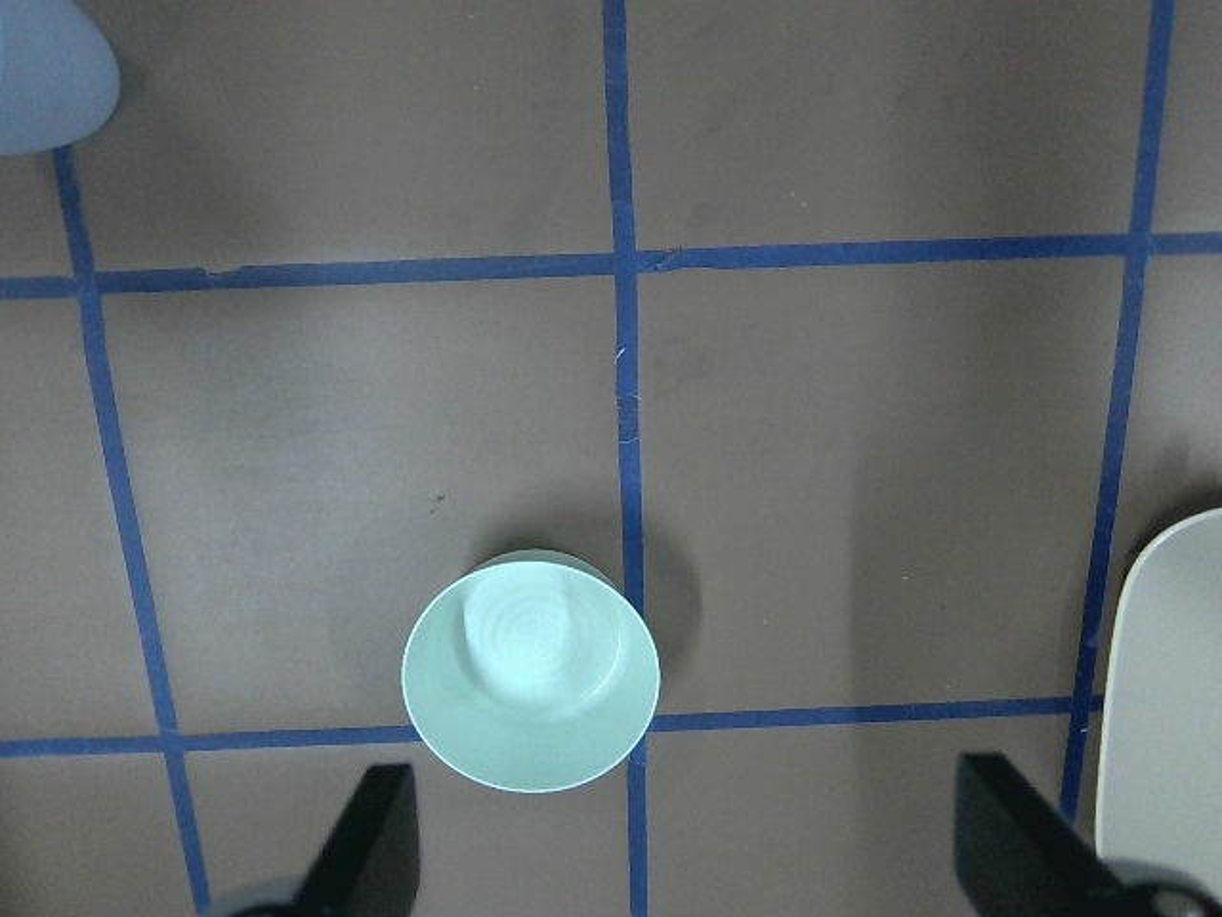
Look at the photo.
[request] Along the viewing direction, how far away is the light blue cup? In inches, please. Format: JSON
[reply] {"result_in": 18.0}
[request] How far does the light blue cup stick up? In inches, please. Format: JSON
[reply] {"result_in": 1.5}
